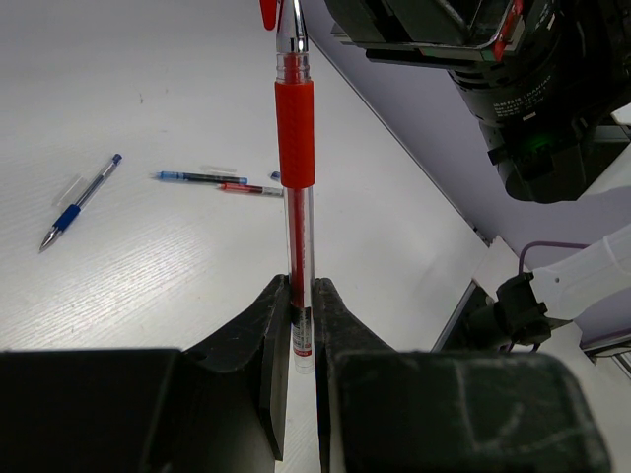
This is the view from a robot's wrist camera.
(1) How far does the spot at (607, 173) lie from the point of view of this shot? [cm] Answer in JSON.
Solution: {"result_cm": 24.7}
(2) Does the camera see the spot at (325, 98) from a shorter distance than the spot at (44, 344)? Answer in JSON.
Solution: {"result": false}
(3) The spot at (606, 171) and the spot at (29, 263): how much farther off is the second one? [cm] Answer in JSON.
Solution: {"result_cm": 8.4}
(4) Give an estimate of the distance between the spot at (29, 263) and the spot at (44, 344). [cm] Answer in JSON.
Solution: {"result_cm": 7.4}
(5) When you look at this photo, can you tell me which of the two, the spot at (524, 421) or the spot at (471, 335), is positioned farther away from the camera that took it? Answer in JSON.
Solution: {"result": "spot at (471, 335)"}
